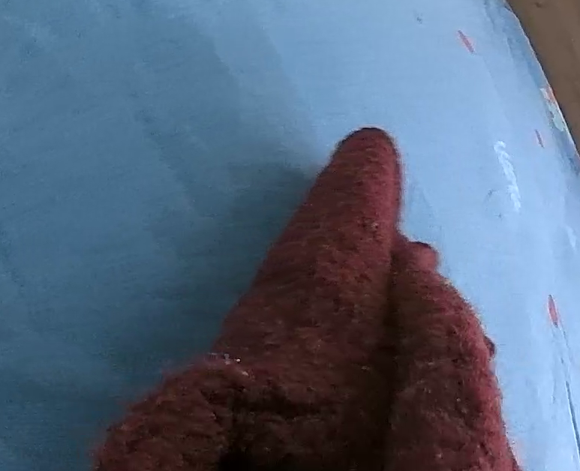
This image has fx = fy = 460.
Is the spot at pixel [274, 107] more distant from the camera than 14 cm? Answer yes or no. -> Yes
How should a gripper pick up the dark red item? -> Pinch it gently by a raised fold and lift slowly.
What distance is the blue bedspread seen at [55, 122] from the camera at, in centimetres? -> 14.2 cm
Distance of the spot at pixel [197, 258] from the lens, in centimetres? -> 16.6 cm
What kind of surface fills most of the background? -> A smooth blue surface with small marks
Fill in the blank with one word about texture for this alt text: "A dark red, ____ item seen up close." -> fuzzy
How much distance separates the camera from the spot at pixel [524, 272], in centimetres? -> 49.7 cm
